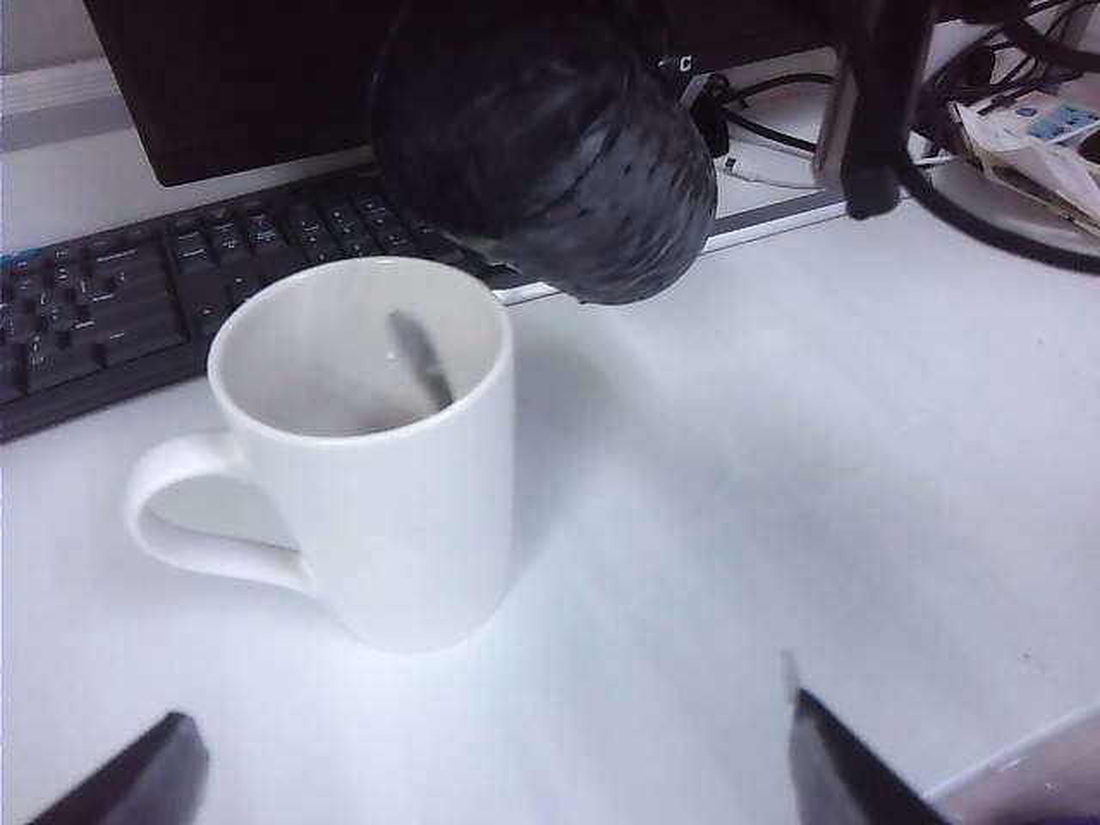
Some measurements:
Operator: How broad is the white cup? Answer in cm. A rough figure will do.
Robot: It's about 10 centimeters across.
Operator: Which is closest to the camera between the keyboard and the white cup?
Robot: The white cup.
